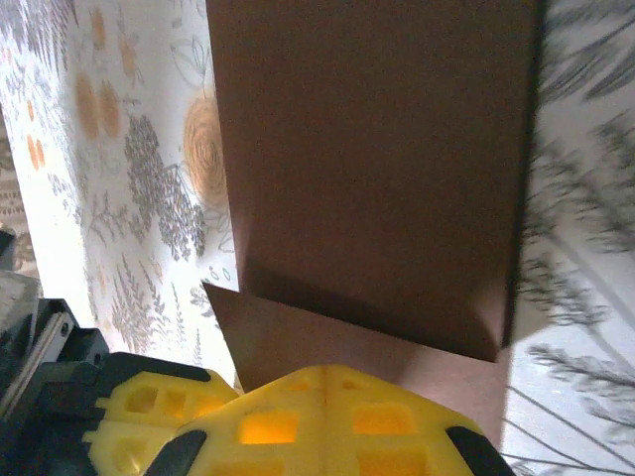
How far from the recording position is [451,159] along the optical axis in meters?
0.077

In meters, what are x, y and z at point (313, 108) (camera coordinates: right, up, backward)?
(-0.002, 0.033, -0.100)

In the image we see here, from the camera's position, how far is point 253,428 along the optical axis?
0.071m

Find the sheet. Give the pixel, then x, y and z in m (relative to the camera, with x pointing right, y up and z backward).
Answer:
[367,159], at (0.011, 0.019, -0.091)

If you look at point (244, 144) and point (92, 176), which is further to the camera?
point (92, 176)

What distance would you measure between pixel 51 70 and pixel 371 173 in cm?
29.7

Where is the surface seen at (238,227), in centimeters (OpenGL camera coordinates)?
(-2.9, 0.4, -13.9)

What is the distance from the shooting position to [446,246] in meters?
0.082

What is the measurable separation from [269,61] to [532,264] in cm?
8.5

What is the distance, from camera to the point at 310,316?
118mm

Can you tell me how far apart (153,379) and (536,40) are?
153mm

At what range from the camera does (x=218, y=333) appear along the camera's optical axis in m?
0.171

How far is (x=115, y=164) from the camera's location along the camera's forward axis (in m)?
0.220

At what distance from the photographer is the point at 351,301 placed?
0.347 feet

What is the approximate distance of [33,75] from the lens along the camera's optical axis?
0.320 meters

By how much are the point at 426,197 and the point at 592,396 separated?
47 millimetres

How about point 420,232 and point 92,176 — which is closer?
point 420,232

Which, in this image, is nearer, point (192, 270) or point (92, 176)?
point (192, 270)
